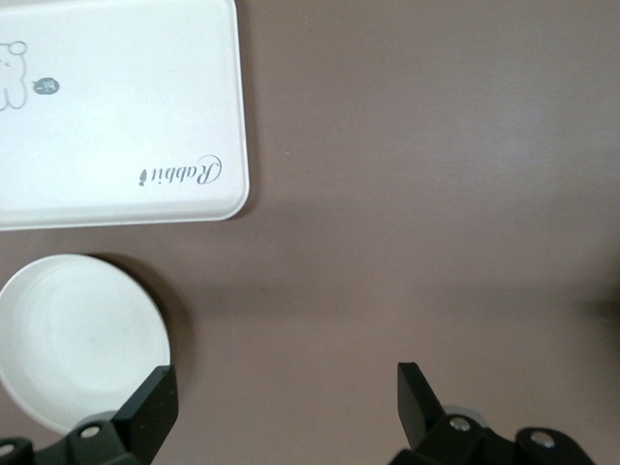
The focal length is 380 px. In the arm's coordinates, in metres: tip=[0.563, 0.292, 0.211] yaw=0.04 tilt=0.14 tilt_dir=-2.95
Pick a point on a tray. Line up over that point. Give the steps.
Tray: pixel (116, 107)
Going straight down, the gripper lands at: (327, 266)
Offset right in the picture ≈ -0.205 m
Offset up in the picture ≈ 0.157 m
Picture right, in the arm's axes = (cos(yaw), sin(yaw)) = (cos(0.04), sin(0.04)) = (0.999, 0.040)
Picture up, in the arm's axes = (-sin(yaw), cos(yaw)) = (-0.040, 0.999)
Move = offset right × picture right + offset up × picture up = -0.205 × (0.999, 0.040) + 0.157 × (-0.040, 0.999) = (-0.211, 0.149) m
Target = tip + move = (0.563, 0.292) + (-0.211, 0.149) = (0.352, 0.441) m
Length of the move = √((-0.211)² + 0.149²) = 0.258 m
Lined up before the move (within 0.02 m)? 0.258 ≥ 0.02, so no
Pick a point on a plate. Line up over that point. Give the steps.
Plate: pixel (77, 339)
Going straight down, the gripper lands at: (327, 266)
Offset right in the picture ≈ -0.273 m
Offset up in the picture ≈ -0.084 m
Picture right, in the arm's axes = (cos(yaw), sin(yaw)) = (cos(0.04), sin(0.04)) = (0.999, 0.040)
Picture up, in the arm's axes = (-sin(yaw), cos(yaw)) = (-0.040, 0.999)
Move = offset right × picture right + offset up × picture up = -0.273 × (0.999, 0.040) + (-0.084) × (-0.040, 0.999) = (-0.269, -0.095) m
Target = tip + move = (0.563, 0.292) + (-0.269, -0.095) = (0.294, 0.197) m
Length of the move = √((-0.269)² + (-0.095)²) = 0.285 m
Lined up before the move (within 0.02 m)? 0.285 ≥ 0.02, so no
